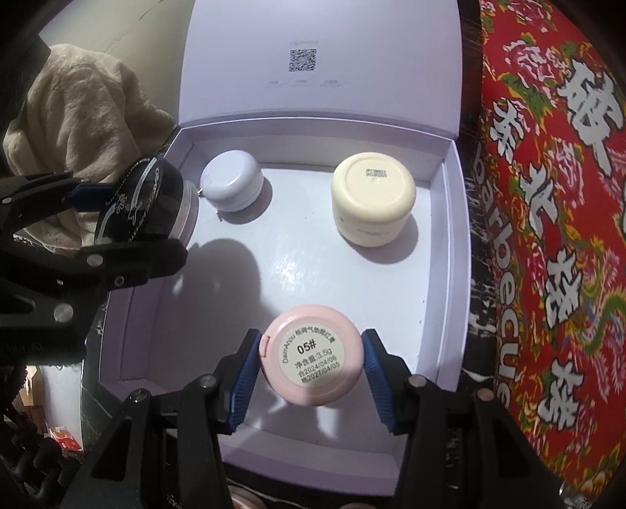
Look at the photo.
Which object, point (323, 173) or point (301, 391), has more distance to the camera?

Point (323, 173).

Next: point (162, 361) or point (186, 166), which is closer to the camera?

Point (162, 361).

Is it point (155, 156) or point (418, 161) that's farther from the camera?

Point (418, 161).

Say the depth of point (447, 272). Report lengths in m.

Approximately 0.13 m.

